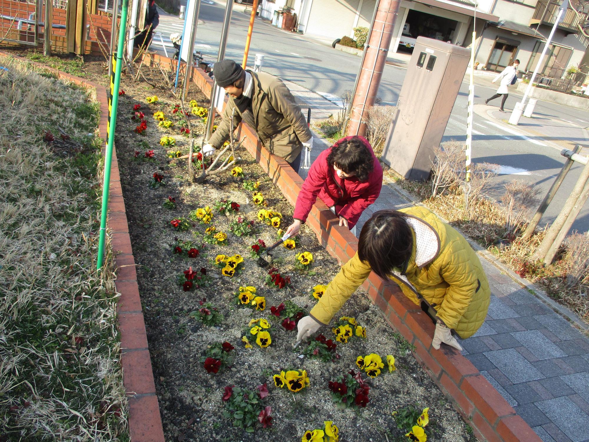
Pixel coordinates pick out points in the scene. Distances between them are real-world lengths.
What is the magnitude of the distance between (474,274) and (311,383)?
1.14 m

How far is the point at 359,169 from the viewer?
2.96m

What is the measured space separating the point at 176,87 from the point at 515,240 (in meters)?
5.43

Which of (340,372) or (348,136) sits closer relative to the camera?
(340,372)

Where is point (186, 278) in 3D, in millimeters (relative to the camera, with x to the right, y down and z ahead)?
(-764, 410, 2957)

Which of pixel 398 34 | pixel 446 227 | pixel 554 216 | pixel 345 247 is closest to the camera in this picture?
pixel 446 227

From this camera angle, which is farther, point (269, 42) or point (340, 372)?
point (269, 42)

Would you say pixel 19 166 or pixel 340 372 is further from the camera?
pixel 19 166

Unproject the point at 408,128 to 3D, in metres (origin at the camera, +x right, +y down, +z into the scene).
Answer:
(1.63, -1.32, 5.95)

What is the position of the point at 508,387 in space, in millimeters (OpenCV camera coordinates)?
(1530, 1192, 2982)

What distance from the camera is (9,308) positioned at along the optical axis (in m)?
2.27

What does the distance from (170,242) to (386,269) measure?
1.98 meters

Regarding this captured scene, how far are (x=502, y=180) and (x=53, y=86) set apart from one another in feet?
23.0

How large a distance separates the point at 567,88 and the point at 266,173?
28303 mm

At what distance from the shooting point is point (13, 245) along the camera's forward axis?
2.65 meters

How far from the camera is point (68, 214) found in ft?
10.4

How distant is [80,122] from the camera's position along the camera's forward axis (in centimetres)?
475

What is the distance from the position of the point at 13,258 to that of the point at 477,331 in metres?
3.44

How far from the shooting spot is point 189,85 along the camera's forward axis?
737 cm

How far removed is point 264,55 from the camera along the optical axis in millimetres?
14617

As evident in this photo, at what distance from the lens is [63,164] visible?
378cm

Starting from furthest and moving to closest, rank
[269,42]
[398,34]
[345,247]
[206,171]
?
[398,34] > [269,42] > [206,171] > [345,247]

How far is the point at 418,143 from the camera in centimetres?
580
